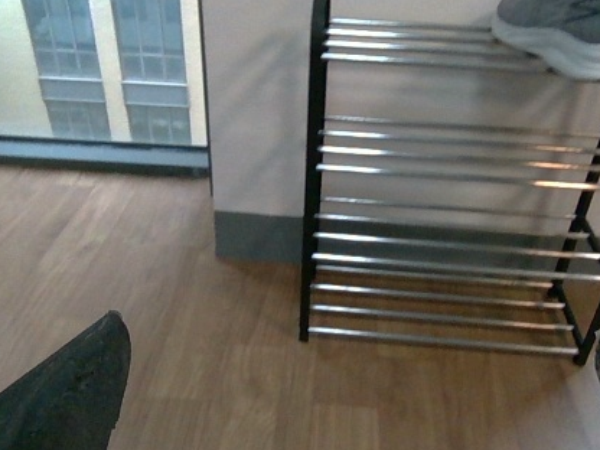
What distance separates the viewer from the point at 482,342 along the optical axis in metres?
0.91

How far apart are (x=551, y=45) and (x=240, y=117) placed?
509mm

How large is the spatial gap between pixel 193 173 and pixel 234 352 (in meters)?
0.68

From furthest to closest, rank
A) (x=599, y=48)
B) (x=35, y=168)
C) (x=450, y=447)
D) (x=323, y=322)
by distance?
(x=35, y=168)
(x=323, y=322)
(x=450, y=447)
(x=599, y=48)

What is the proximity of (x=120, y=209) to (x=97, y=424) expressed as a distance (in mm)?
1248

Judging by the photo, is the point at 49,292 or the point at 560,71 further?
the point at 49,292

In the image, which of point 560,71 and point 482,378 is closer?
point 560,71

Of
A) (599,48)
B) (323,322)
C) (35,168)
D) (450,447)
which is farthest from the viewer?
(35,168)

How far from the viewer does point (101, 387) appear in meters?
0.09

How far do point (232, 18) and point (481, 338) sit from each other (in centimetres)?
63.6

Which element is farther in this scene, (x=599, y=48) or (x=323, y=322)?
(x=323, y=322)

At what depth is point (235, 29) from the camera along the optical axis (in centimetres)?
87.0

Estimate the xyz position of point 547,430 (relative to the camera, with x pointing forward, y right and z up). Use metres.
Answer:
(0.795, 0.343, -0.285)

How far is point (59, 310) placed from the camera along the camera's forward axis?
3.267 ft

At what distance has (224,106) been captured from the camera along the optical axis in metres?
0.95

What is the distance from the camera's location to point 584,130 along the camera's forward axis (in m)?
0.91

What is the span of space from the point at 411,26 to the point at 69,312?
0.72 m

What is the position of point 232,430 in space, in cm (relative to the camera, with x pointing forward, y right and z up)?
(78.9, -9.1, -28.0)

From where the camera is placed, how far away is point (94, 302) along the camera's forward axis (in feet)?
3.32

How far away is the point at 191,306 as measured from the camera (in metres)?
0.99

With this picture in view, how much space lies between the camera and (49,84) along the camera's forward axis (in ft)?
5.14

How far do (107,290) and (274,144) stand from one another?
39.9cm

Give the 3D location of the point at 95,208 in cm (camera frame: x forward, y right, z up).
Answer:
(127.9, -45.2, 3.7)
